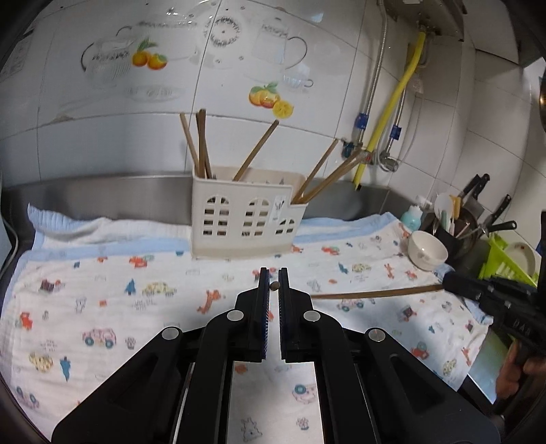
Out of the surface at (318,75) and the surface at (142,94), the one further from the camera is the surface at (318,75).
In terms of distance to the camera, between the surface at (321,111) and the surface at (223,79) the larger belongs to the surface at (321,111).
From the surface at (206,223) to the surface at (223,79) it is 25.0 cm.
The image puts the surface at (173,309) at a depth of 23.4 cm.
